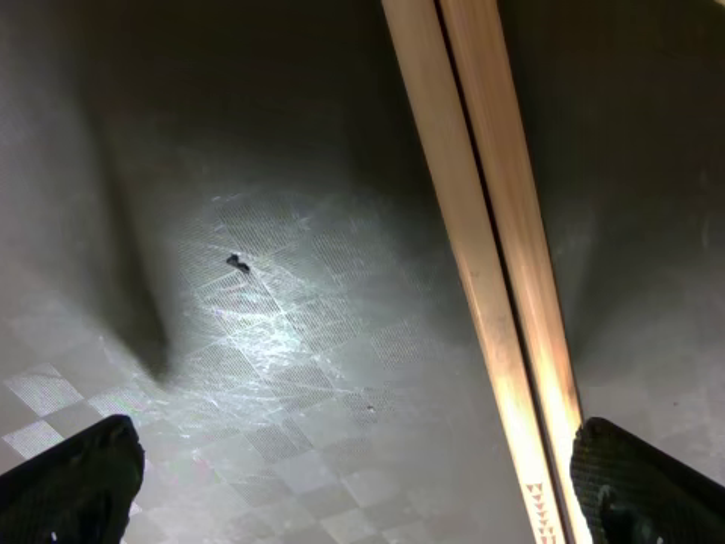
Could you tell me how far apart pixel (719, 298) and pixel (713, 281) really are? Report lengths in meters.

It comes to 0.005 m.

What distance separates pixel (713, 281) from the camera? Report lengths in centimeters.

10.0 cm or so.

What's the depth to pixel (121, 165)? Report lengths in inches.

3.2 in from the camera.

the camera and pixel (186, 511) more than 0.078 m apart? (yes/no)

Yes

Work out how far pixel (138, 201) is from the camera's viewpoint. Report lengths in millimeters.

Around 85 mm.

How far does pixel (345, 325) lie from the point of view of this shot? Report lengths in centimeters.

About 10.0 cm.

